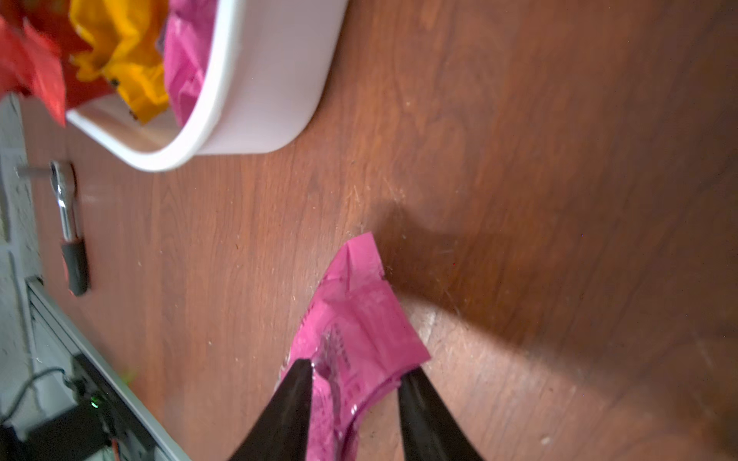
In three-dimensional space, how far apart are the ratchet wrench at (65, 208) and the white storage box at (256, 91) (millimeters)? about 358 mm
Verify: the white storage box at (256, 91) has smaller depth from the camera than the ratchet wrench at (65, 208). yes
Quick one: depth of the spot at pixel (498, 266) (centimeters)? about 10.2 cm
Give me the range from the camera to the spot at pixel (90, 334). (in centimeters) about 34.7 cm
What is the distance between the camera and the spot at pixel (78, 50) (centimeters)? about 11.4 cm
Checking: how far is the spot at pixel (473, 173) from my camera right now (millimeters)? about 101 mm
